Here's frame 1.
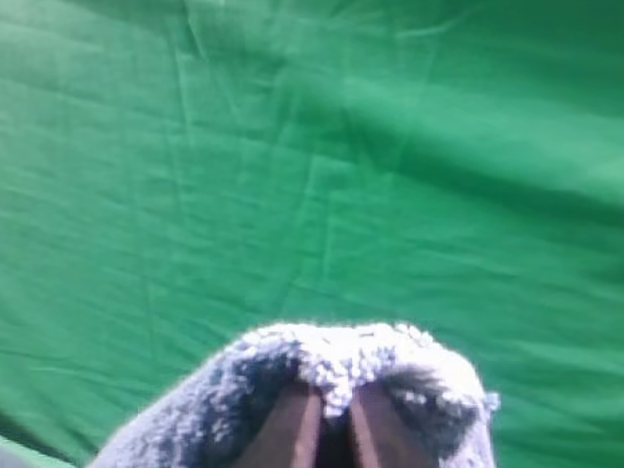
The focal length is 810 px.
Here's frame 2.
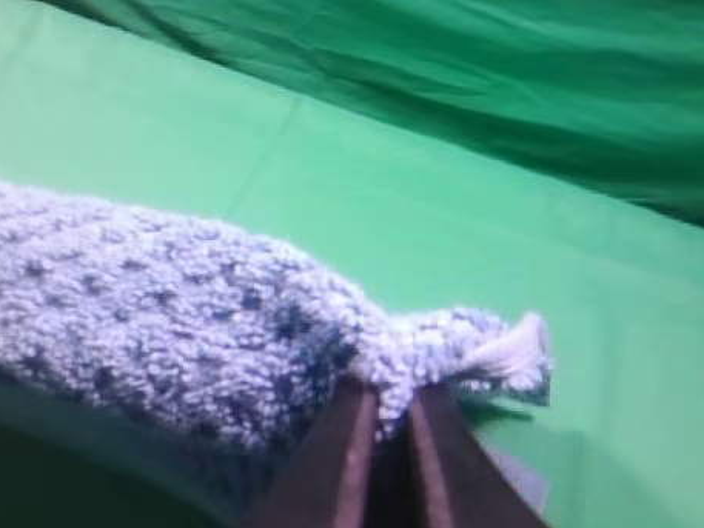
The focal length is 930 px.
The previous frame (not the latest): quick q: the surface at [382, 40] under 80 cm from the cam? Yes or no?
Yes
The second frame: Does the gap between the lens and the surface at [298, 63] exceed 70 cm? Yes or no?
No
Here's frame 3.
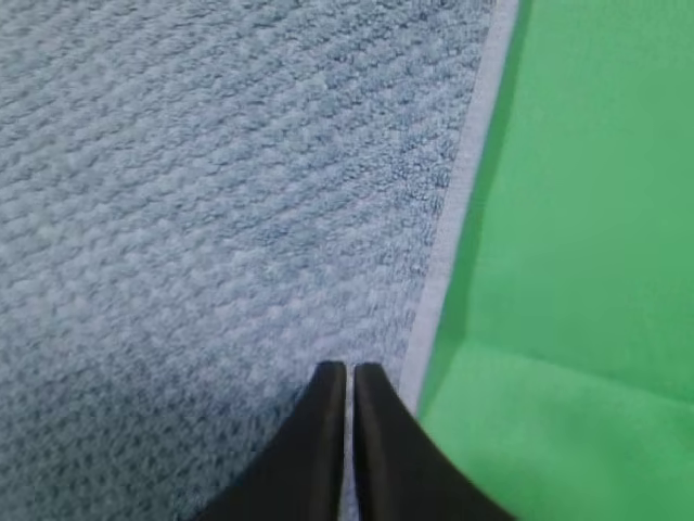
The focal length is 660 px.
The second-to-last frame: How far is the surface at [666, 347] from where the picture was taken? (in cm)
It's 46.6 cm away.
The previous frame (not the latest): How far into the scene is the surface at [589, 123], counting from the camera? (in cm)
Roughly 48.0 cm.
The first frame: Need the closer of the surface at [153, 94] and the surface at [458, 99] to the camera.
That would be the surface at [458, 99].
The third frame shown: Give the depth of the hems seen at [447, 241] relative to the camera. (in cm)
Estimated at 18.7 cm.
